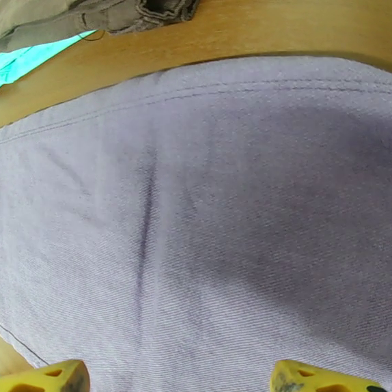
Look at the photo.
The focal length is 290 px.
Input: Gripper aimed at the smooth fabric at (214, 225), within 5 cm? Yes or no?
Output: yes
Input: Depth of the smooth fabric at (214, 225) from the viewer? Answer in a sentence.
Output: In camera coordinates, the smooth fabric at (214, 225) has a depth of 13.1 cm.
